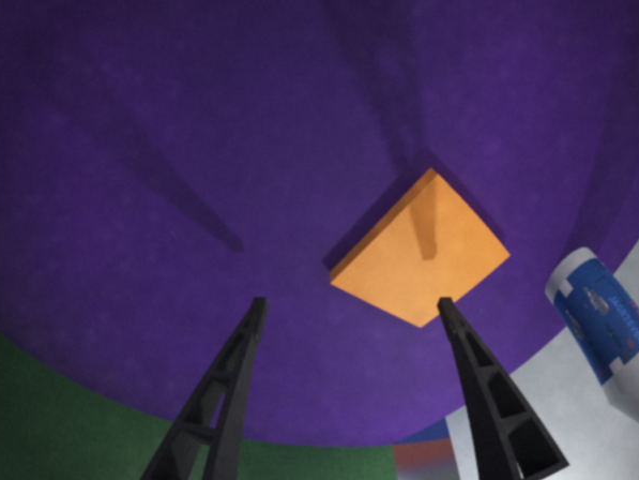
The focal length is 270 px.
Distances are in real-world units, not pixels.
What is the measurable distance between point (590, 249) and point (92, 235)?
409 mm

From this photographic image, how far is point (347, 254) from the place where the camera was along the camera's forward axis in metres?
0.154

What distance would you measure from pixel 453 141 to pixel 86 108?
0.198 metres

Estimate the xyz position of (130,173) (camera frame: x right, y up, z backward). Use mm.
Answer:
(-107, 39, -121)

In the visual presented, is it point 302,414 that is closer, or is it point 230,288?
point 230,288

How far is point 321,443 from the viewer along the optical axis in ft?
1.425

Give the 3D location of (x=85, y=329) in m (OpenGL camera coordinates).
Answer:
(-0.275, -0.097, -0.213)

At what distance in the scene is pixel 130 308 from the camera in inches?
7.31

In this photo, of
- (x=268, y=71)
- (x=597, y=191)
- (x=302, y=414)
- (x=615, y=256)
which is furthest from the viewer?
(x=302, y=414)

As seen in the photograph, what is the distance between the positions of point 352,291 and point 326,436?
0.409 m

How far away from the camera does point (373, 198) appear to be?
13.4 centimetres

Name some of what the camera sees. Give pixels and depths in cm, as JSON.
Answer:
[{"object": "bottle", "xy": [608, 339], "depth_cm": 9.7}, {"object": "tile", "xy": [421, 253], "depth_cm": 14.2}]

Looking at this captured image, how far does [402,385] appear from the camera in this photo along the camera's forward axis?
0.265 m

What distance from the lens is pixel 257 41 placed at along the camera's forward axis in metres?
0.090

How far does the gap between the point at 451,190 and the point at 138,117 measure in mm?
162

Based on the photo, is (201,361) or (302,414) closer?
(201,361)

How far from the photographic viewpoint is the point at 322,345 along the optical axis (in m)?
0.209

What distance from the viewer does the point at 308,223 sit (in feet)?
0.467
